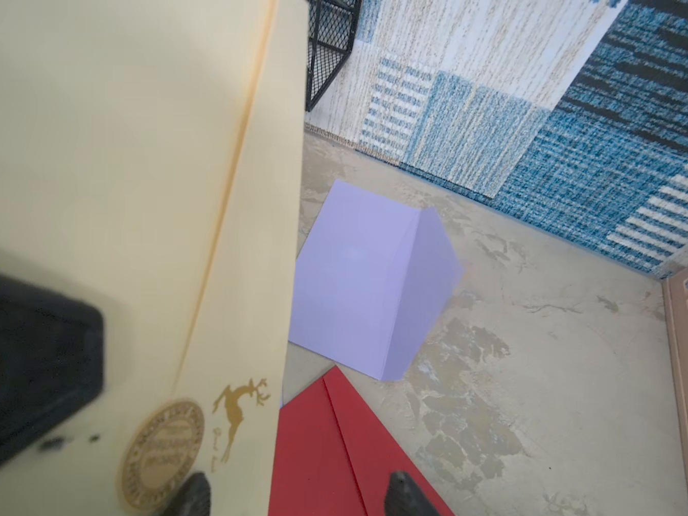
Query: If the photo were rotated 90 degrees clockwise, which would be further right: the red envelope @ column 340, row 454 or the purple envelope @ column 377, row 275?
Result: the purple envelope
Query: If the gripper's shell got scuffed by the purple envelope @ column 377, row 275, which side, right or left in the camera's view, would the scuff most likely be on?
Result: right
